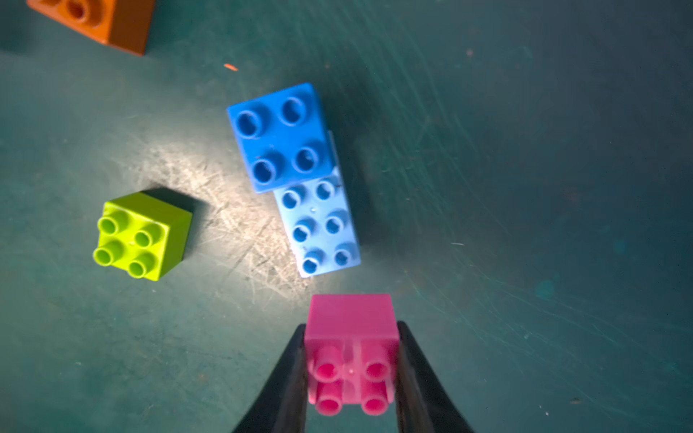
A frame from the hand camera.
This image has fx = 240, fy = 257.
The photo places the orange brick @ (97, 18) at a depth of ten centimetres.
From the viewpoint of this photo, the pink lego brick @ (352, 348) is eight centimetres away.
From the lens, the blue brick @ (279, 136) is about nine centimetres away.
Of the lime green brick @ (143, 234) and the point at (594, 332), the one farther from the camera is the point at (594, 332).
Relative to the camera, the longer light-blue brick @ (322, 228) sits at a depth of twelve centimetres.
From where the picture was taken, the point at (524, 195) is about thirteen centimetres away.
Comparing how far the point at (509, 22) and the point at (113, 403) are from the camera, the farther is the point at (113, 403).
